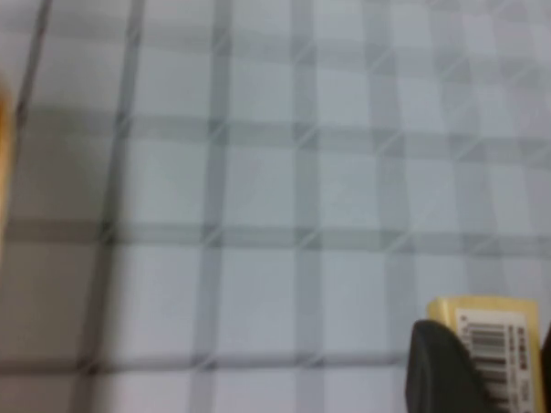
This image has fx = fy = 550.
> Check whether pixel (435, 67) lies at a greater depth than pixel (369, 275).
yes
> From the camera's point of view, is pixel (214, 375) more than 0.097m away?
yes
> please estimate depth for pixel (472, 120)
0.321m
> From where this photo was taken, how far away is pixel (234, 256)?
0.245m
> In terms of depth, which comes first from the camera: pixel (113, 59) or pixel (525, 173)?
pixel (113, 59)
